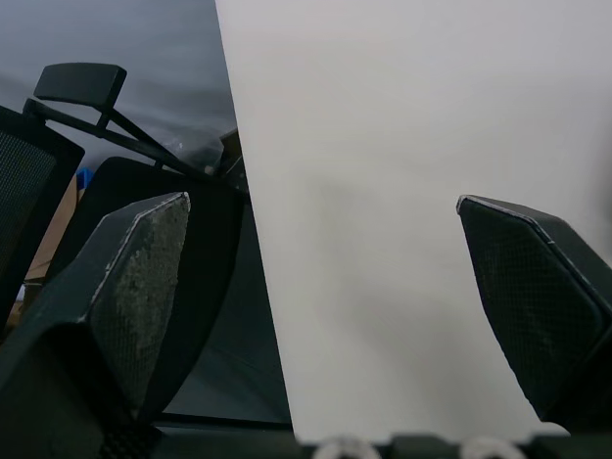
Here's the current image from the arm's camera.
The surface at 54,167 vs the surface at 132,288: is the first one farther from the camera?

yep

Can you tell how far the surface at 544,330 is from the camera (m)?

0.07 metres

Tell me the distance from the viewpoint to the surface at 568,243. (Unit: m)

0.07 metres

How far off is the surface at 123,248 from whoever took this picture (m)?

0.06 metres

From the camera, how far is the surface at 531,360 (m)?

0.07 metres

